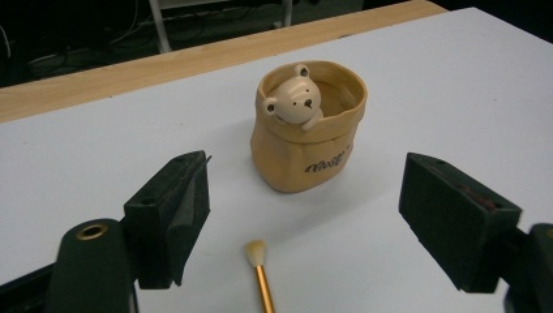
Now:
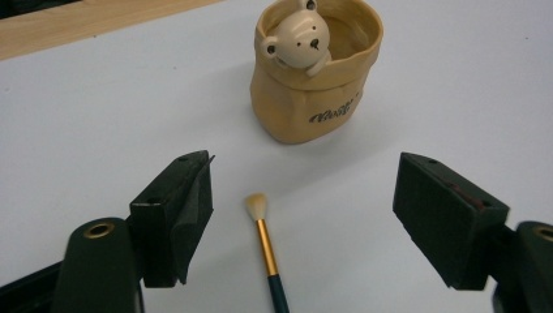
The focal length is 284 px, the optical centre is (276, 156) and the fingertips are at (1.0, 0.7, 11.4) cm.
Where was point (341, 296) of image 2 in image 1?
out of view
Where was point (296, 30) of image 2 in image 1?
[292, 92]
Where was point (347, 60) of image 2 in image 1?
[337, 117]
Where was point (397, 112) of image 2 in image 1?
[386, 163]
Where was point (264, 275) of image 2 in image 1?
out of view
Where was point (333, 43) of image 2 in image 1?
[324, 103]
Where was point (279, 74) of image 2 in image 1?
[277, 129]
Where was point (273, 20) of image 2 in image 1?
[272, 84]
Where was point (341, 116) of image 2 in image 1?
[334, 167]
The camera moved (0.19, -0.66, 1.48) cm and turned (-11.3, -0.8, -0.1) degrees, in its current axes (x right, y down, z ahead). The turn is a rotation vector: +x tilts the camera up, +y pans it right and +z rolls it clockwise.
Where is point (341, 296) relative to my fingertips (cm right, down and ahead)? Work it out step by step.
Same point in image 1: out of view, so can't triangulate
Depth ≈ 17.0 cm
Right of the camera = (x - centre x) * depth / focal length = (341 - 276) * 17.0 / 284 = 3.9 cm
Down from the camera = (y - centre y) * depth / focal length = (296 - 156) * 17.0 / 284 = 8.4 cm
Offset = (right, down, depth) - fingertips = (3.9, 8.4, 17.0) - (1.0, 0.7, 11.4) = (2.9, 7.7, 5.6) cm
Between the fingers? no
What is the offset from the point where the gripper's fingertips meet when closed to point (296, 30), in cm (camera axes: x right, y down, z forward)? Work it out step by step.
Same point in image 1: (292, 92)
Lens distortion: small
With the camera's turn undone = (292, 92) rotated by (11.3, 0.8, 0.1) degrees = (297, 29)
Disparity in x = 297 - 296 = 1 px, too small to triangulate
Depth ≈ 13.6 cm
Right of the camera = (x - centre x) * depth / focal length = (296 - 276) * 13.6 / 284 = 1.0 cm
Down from the camera = (y - centre y) * depth / focal length = (30 - 156) * 13.6 / 284 = -6.0 cm
Offset = (right, down, depth) - fingertips = (1.0, -6.0, 13.6) - (1.0, 0.7, 11.4) = (0.0, -6.7, 2.2) cm
Between the fingers? no
